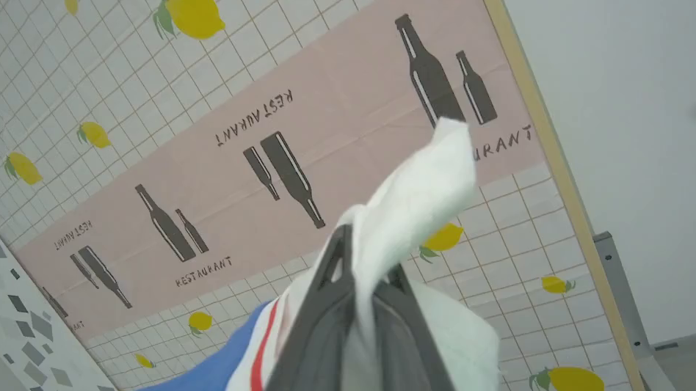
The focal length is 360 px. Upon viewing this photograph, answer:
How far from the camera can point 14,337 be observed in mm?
1107

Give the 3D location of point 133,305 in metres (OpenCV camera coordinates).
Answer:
(-0.524, 0.269, 0.873)

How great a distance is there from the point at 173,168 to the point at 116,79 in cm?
18.9

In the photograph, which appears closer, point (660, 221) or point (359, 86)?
point (359, 86)

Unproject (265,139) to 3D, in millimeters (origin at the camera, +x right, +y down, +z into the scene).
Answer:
(-142, -96, 627)

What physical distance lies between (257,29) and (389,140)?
0.883ft

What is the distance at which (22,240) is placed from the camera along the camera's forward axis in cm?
90.9

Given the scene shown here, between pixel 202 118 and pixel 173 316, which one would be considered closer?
pixel 202 118

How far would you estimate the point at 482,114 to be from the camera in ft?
1.70

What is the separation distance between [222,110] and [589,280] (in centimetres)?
65.9

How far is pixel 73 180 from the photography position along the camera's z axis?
0.78m

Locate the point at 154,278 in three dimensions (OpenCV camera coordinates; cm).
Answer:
(-44.0, 18.9, 81.8)

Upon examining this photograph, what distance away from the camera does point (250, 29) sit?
1.868 feet

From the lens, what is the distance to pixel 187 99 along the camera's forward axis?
63.9 centimetres

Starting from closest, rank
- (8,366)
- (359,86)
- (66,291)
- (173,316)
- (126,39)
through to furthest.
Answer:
(359,86) → (126,39) → (173,316) → (66,291) → (8,366)

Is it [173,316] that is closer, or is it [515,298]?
[515,298]

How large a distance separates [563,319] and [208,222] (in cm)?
66.3

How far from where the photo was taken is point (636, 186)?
65.7cm

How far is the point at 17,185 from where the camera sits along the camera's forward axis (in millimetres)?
838

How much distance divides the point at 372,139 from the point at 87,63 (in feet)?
1.83

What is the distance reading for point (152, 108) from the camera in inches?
26.14

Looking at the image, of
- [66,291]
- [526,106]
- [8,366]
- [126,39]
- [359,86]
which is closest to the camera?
[526,106]

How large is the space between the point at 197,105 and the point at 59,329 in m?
0.86
